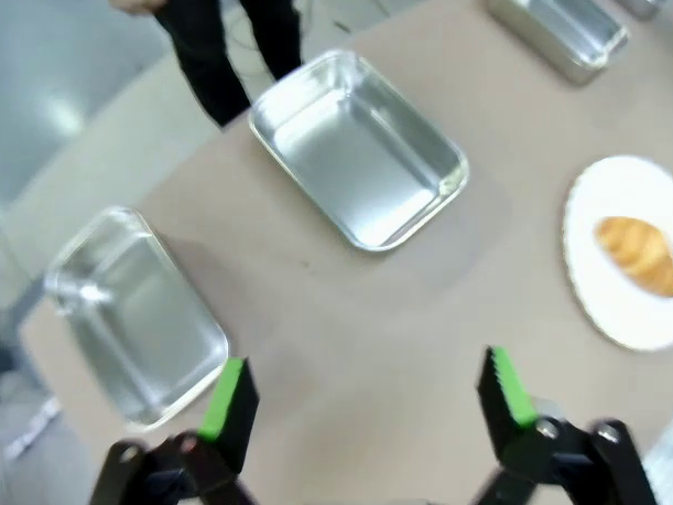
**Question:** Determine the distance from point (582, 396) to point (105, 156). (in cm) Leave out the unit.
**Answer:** 167.4

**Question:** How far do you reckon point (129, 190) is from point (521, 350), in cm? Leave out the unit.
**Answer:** 143.3

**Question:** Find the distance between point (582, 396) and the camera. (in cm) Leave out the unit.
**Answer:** 33.9

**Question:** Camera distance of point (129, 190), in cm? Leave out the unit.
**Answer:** 136.1

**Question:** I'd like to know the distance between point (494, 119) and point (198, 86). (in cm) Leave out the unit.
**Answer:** 91.5

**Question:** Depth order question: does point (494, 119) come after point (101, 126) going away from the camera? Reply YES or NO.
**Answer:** NO.

